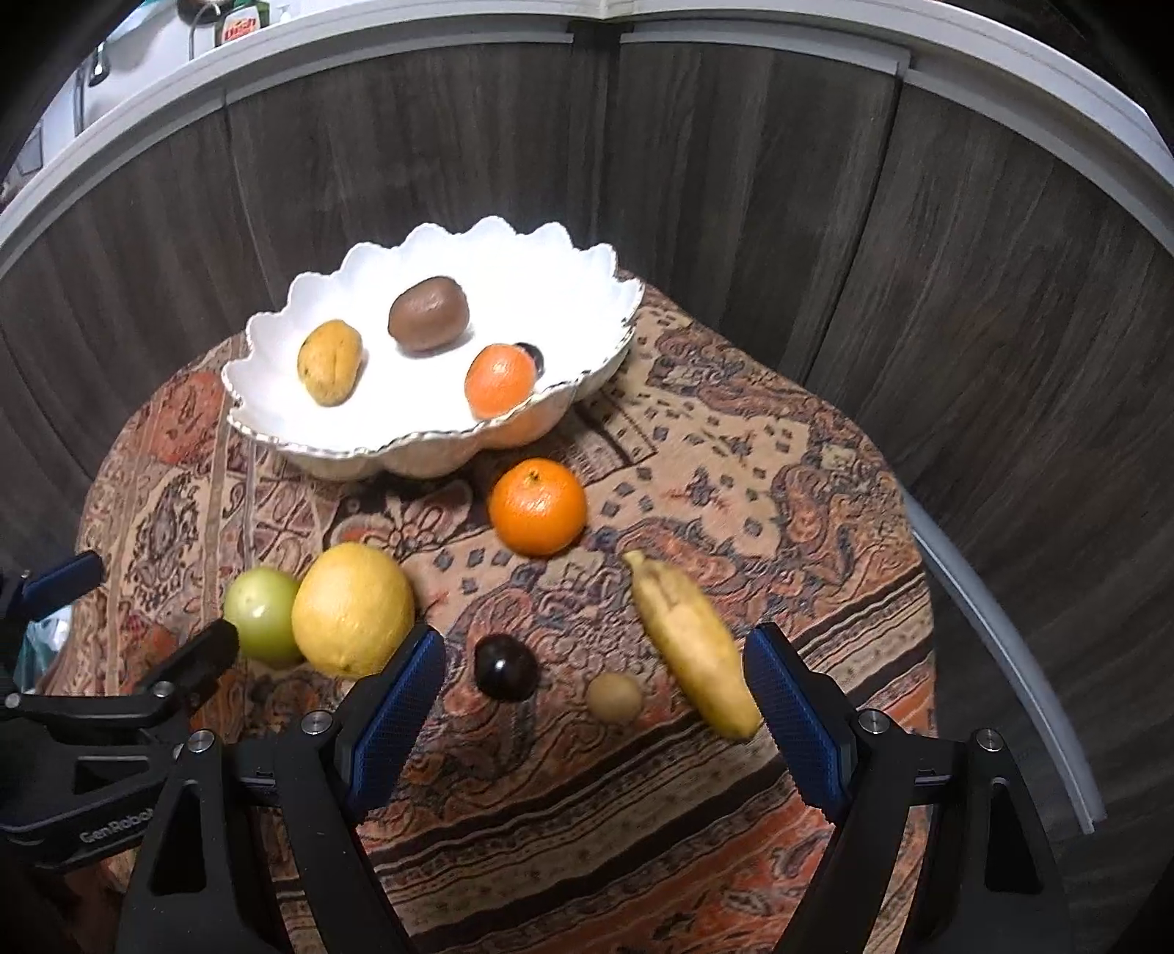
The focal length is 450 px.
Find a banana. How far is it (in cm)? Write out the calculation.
Position in the image: (682, 624)
Opposite edges: (664, 659), (722, 622)
Apparent span = √((722 − 664)² + (659 − 622)²) = 69 px
Real span ≈ 2.9 cm
Depth = focal length × real span / apparent span = 450 × 2.9 / 69 = 18.9 cm
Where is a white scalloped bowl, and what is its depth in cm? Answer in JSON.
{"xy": [556, 296], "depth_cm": 32.6}
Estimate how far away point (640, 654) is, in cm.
19.6
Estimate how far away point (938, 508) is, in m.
0.30
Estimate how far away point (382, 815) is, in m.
0.14
